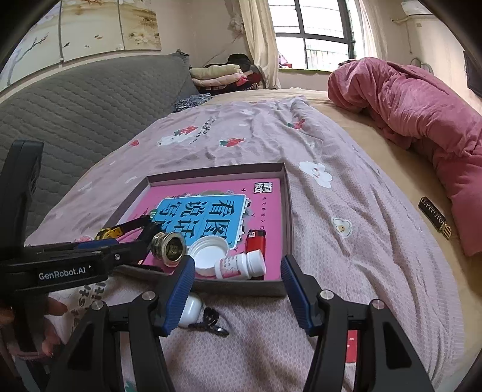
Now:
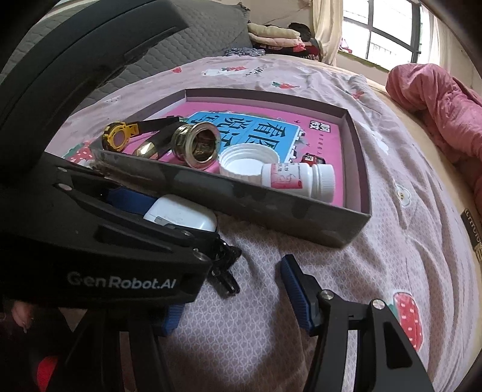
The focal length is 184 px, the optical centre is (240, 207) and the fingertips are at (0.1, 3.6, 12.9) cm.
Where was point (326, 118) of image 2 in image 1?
[268, 175]
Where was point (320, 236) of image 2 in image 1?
[267, 294]
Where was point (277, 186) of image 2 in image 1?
[226, 276]
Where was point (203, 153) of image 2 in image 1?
[175, 253]
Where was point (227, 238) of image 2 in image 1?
[210, 307]
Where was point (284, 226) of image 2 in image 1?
[241, 293]
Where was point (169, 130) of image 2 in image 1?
[146, 233]
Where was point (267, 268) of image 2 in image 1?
[237, 321]
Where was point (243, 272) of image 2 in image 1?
[224, 327]
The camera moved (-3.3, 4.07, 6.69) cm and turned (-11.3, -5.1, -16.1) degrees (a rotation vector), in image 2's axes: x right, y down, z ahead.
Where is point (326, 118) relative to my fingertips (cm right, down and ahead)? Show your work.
In image 1: (268, 175)
Lens distortion: too large to triangulate
Estimated depth: about 24.2 cm
Right of the camera: about 13.5 cm
Down from the camera: about -14.0 cm
Offset = (right, down, depth) - fingertips = (13.5, -14.0, 24.2) - (0.1, 3.6, 12.9) = (13.4, -17.6, 11.3) cm
Between the fingers? no
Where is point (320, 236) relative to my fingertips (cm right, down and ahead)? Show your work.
In image 1: (267, 294)
Lens distortion: too large to triangulate
Estimated depth: about 11.4 cm
Right of the camera: about 5.4 cm
Down from the camera: about 2.0 cm
Offset = (right, down, depth) - fingertips = (5.4, 2.0, 11.4) - (0.1, 3.6, 12.9) = (5.3, -1.6, -1.5) cm
Between the fingers? no
